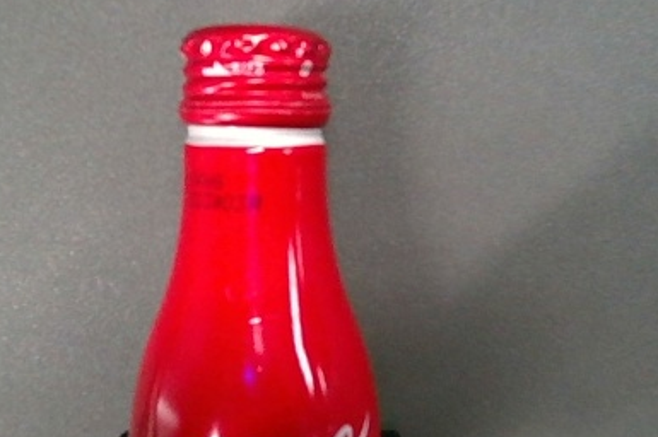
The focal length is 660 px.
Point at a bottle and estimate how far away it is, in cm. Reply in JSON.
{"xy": [257, 420], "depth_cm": 10.3}
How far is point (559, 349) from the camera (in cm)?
15.1
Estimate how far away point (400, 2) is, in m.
0.141
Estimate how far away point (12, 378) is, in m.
0.162
